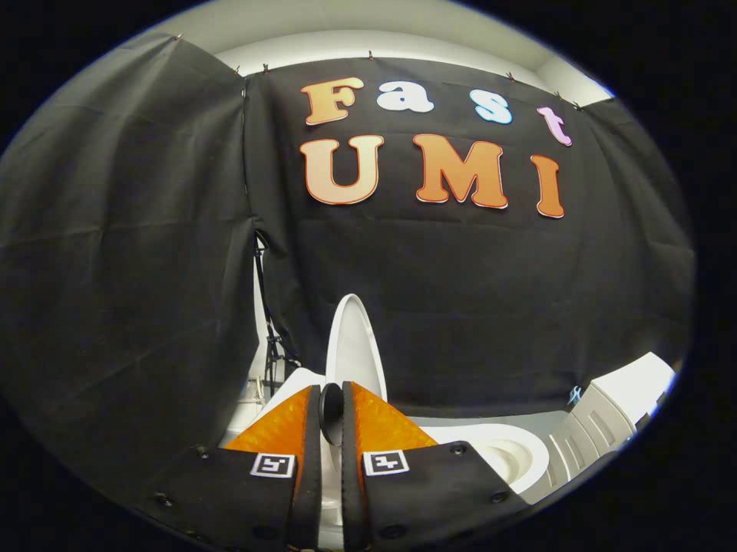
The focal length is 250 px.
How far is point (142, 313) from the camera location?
486 mm

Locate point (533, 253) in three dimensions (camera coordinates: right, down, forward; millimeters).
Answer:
(733, -120, 932)

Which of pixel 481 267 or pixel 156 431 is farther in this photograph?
pixel 481 267

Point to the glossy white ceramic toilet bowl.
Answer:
(510, 452)

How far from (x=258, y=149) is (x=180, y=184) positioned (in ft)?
1.499

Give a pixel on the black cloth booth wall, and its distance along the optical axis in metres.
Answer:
[126, 253], 0.430 metres

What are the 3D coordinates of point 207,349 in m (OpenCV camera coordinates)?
(-0.584, 0.313, 0.751)

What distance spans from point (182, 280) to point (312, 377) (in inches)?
21.74

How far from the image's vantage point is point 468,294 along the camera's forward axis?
1.014 metres

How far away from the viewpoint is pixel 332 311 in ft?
3.809

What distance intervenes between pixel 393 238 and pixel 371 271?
0.185 metres

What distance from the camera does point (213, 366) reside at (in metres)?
0.767

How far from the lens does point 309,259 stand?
1.099 metres

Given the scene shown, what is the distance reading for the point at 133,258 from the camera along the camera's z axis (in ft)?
1.497

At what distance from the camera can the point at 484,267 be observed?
977 millimetres

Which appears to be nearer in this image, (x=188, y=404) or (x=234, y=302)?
(x=188, y=404)

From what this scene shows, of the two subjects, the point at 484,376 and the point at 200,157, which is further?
the point at 484,376

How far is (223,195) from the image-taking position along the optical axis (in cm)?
82.0

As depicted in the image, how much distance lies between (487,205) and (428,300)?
52.6cm

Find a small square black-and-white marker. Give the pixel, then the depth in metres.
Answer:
[273, 464], 0.054 metres

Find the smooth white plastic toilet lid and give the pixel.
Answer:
[356, 345]
